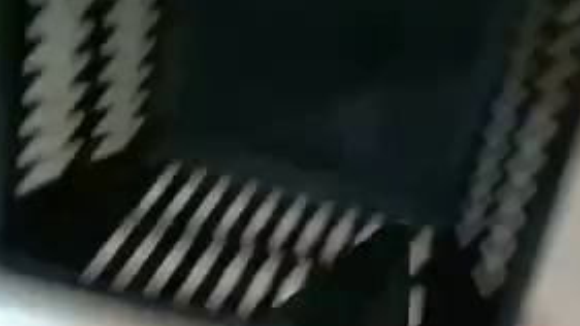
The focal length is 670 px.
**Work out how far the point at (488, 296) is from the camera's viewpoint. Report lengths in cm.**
15 cm

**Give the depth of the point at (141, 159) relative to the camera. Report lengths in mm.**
203 mm

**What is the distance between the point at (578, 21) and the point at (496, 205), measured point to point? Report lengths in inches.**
2 in

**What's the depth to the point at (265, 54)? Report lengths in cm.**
19 cm

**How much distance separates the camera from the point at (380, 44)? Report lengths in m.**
0.18 m

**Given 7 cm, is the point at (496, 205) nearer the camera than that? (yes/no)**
no

